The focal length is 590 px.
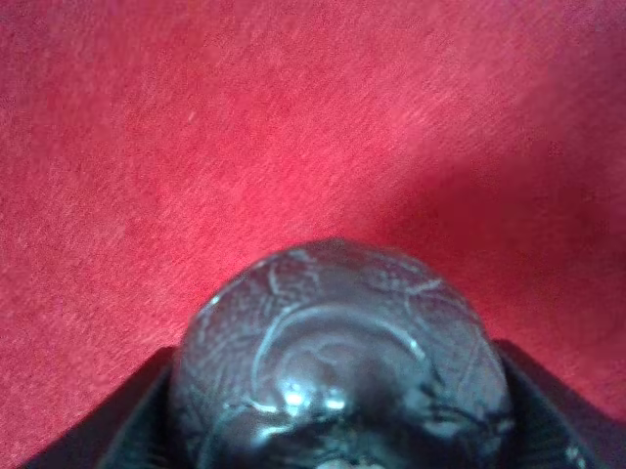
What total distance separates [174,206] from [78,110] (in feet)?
0.179

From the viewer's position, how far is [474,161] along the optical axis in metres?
0.255

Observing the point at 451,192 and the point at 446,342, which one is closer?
the point at 446,342

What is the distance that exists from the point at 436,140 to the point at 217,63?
0.320 ft

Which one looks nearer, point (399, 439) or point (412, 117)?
point (399, 439)

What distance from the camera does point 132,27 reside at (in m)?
0.246

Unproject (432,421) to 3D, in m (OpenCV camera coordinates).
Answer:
(0.017, 0.026, 0.082)

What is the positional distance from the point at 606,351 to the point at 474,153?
102mm

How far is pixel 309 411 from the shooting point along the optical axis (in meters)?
0.080

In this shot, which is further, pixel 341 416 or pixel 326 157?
pixel 326 157

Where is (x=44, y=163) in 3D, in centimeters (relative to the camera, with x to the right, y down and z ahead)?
(-11.0, -2.7, 24.7)

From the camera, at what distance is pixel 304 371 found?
8.2 centimetres

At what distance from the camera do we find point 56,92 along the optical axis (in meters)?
0.245

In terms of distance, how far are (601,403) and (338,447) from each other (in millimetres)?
221

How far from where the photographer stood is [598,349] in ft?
0.844

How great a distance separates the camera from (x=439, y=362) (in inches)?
3.38

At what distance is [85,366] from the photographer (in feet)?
0.821

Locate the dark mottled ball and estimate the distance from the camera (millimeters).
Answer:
[337, 362], 82 millimeters
